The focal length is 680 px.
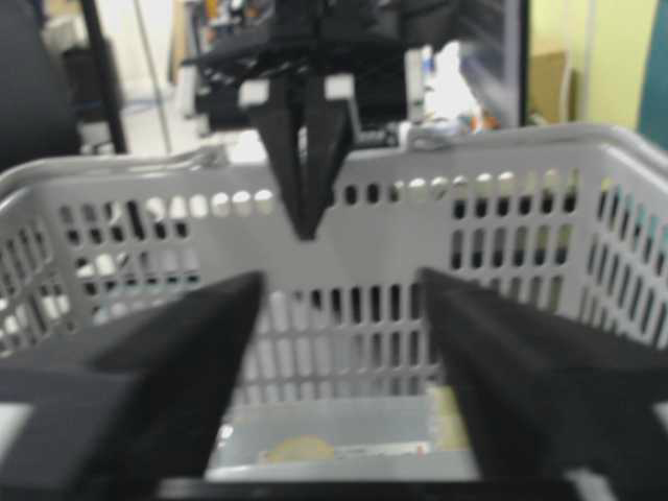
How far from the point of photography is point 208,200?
38.8 cm

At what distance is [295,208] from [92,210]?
0.476 feet

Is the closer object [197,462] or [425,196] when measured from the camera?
[197,462]

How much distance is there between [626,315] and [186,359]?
311 millimetres

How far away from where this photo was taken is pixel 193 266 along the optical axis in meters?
0.41

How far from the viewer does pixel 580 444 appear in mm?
77

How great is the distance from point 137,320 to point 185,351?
0.01 meters

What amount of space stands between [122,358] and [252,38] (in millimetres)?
288

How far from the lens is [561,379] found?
83mm

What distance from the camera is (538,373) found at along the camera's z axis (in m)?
0.09

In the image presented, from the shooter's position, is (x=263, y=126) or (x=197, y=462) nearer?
(x=197, y=462)

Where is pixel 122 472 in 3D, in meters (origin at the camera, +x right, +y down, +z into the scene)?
(-0.025, 0.025, 0.080)

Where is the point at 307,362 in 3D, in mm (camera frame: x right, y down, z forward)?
(-14, 64, 423)

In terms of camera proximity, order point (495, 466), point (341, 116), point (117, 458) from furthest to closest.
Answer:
point (341, 116) → point (495, 466) → point (117, 458)

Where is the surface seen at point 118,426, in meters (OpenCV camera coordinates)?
(-0.024, 0.019, 0.078)

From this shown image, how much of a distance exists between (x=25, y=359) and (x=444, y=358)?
82mm

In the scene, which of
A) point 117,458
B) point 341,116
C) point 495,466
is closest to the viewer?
point 117,458

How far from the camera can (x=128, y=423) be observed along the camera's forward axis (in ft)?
0.26

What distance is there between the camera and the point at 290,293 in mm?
406

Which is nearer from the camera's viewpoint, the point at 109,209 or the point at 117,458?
the point at 117,458

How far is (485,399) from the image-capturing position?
124 millimetres

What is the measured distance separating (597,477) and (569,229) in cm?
34.0

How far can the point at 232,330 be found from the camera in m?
0.13
